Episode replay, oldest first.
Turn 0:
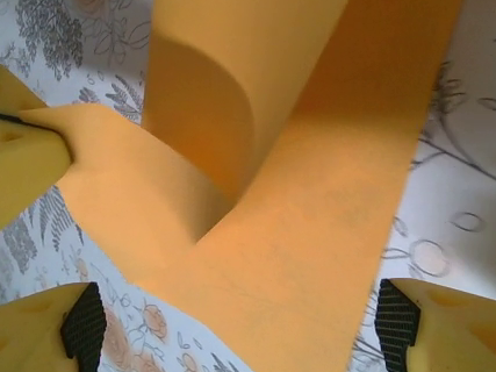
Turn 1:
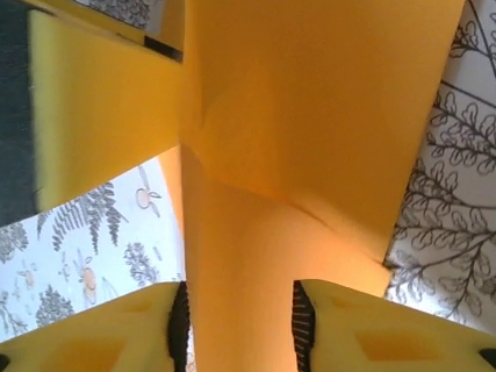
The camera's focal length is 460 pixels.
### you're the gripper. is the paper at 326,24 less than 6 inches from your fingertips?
yes

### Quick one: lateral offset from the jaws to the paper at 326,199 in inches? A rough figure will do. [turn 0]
1 inch to the right

